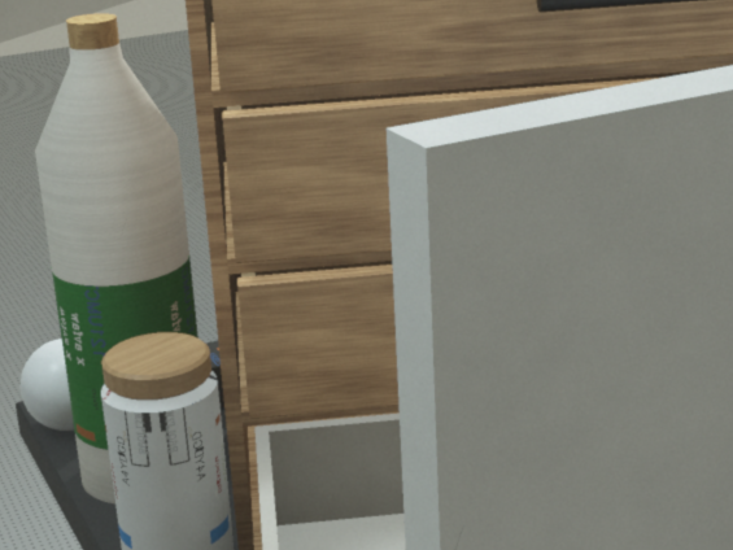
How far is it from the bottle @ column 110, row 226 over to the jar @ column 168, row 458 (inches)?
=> 6.4
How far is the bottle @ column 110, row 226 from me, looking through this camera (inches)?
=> 32.8
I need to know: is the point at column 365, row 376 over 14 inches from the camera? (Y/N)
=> Y
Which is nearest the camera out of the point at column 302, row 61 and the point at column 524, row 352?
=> point at column 524, row 352
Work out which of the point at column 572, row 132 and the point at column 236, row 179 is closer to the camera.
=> point at column 572, row 132
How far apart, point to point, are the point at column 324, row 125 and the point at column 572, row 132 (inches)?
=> 15.9
